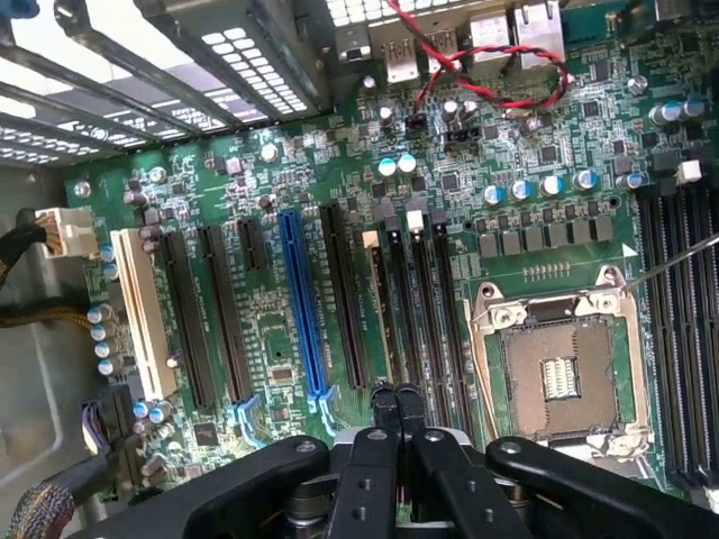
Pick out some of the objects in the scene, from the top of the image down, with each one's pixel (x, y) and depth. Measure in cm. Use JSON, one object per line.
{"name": "black RAM slot", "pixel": [699, 208], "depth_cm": 19.3}
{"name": "white power connector", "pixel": [75, 227], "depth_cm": 21.0}
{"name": "black RAM slot", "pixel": [249, 230], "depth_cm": 20.9}
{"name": "blue PCI slot", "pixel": [291, 233], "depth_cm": 21.1}
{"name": "black RAM slot", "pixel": [440, 243], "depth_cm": 20.4}
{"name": "black RAM slot", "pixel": [419, 250], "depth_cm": 20.6}
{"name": "black RAM slot", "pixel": [339, 258], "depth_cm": 20.8}
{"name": "black RAM slot", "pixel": [399, 264], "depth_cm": 20.8}
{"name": "black PCI slot", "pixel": [176, 267], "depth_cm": 21.8}
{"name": "green motherboard", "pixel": [300, 268], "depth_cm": 21.0}
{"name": "black PCI slot", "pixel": [683, 304], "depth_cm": 19.9}
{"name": "beige PCI slot", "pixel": [143, 305], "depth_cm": 21.4}
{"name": "black PCI slot", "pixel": [233, 349], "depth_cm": 22.0}
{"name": "black RAM slot", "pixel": [688, 359], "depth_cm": 20.1}
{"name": "black RAM slot", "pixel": [394, 368], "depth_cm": 21.7}
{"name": "black RAM slot", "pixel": [670, 396], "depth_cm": 20.4}

